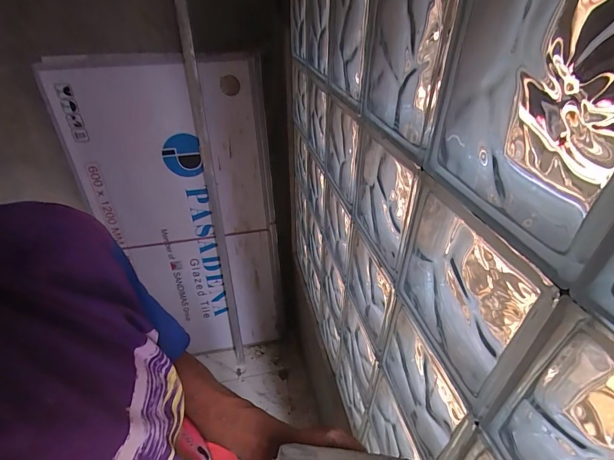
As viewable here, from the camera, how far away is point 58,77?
894mm

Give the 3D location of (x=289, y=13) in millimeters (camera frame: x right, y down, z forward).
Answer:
(-46, -572, 864)

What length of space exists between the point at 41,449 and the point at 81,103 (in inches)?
41.59

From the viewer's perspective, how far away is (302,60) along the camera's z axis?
82.3 centimetres

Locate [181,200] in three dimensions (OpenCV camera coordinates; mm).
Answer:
(-443, -105, 1153)

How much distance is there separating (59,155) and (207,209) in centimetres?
47.5

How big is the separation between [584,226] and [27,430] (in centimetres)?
32.0

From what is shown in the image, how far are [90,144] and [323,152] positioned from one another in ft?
2.47

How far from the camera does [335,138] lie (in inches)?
26.63

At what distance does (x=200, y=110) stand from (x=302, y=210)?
1.506 feet

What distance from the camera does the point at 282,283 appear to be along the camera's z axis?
159.6 cm

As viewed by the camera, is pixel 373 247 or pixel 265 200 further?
pixel 265 200

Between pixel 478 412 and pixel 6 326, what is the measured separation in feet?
1.25

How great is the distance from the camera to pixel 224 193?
115.9 centimetres

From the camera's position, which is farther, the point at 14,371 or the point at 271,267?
the point at 271,267

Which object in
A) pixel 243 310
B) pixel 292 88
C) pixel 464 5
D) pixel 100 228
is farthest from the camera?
pixel 243 310

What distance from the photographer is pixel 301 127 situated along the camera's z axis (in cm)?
100.1

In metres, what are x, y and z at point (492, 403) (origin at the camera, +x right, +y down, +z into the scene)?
(0.175, 0.164, 0.309)

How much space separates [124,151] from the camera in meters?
1.05

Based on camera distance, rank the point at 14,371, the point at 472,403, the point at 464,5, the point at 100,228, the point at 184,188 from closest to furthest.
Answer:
the point at 14,371 → the point at 100,228 → the point at 464,5 → the point at 472,403 → the point at 184,188

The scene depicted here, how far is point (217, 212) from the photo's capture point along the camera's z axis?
118.6 centimetres

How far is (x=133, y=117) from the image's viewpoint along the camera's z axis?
1.00 m

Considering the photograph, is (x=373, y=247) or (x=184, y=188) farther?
(x=184, y=188)
